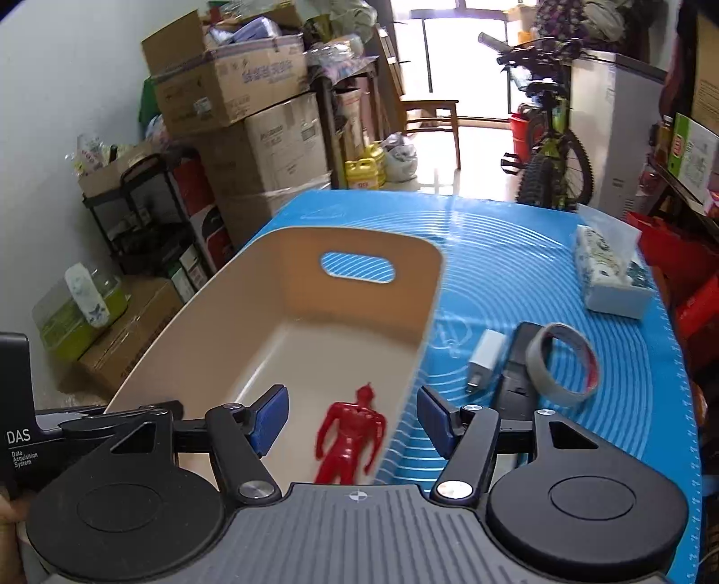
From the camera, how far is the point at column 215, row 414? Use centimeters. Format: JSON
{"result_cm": 8.9}
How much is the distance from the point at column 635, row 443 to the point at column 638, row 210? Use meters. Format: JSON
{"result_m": 1.377}
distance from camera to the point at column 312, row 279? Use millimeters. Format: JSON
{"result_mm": 382}
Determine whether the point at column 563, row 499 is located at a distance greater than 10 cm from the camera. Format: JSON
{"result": false}
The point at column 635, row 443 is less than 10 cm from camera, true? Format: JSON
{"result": false}
